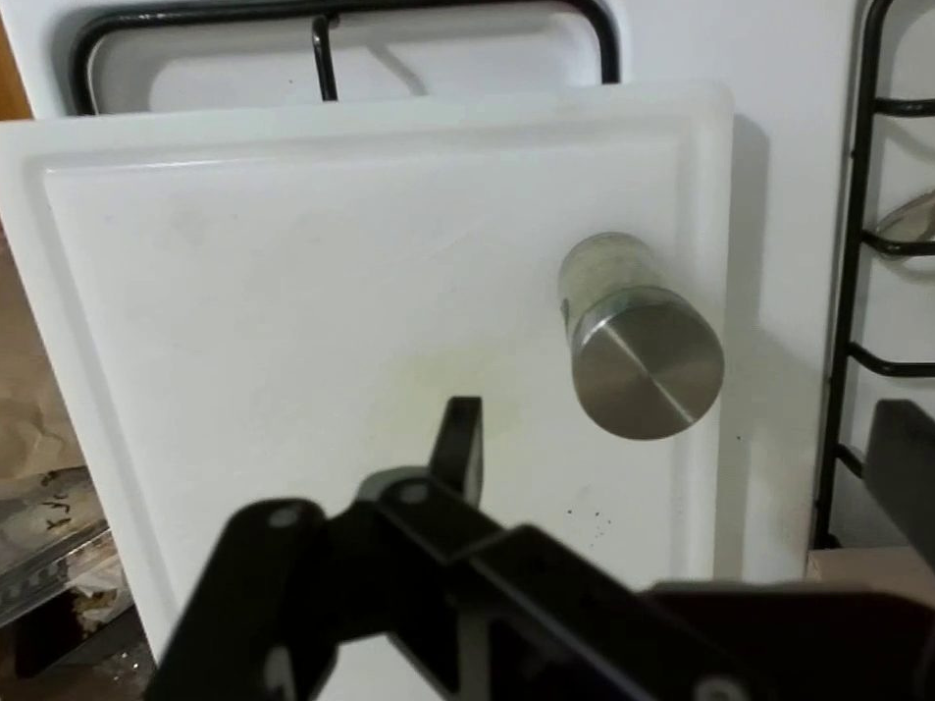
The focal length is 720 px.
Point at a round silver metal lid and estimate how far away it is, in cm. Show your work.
Location: (647, 350)
Edge pixels: (648, 288), (648, 439)
Size in the image = 439 − 288 = 151 px
Physical size ≈ 4.5 cm
Distance from the camera = focal length × physical size / size in the image = 720 × 4.5 / 151 = 21.5 cm
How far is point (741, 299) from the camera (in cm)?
34.4
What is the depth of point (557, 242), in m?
0.290
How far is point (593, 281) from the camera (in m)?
0.238
